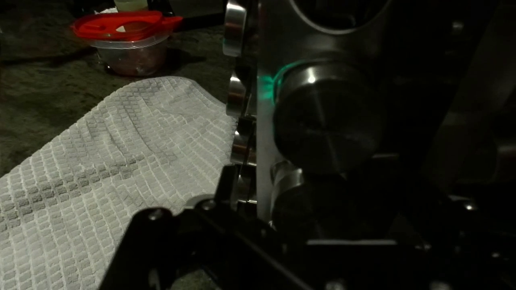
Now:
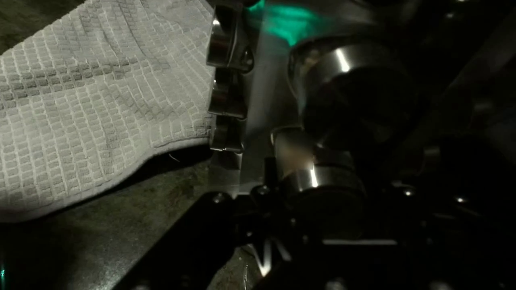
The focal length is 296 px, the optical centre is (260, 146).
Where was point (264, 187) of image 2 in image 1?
on the gripper
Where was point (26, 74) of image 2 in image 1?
[31, 188]
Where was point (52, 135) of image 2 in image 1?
[57, 251]
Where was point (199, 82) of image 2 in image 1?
[208, 169]
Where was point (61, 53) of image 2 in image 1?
[68, 162]
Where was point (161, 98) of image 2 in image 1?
[171, 192]
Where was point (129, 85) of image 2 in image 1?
[137, 184]
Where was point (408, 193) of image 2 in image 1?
on the gripper
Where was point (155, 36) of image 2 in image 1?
[160, 131]
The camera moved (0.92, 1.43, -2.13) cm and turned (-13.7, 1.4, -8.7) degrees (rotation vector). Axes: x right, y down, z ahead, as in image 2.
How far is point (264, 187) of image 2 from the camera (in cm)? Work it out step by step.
Match in image 1: it moves with the camera, so can't triangulate
Estimated depth: about 12.7 cm
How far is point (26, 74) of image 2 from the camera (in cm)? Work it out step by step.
Match in image 1: (31, 188)
Lens distortion: small
Corrected for the turn = (31, 188) rotated by (13.7, -1.4, 8.7) degrees = (19, 80)
Disparity in x = 19 - 26 = -7 px, too small to triangulate
Estimated depth: about 38.8 cm
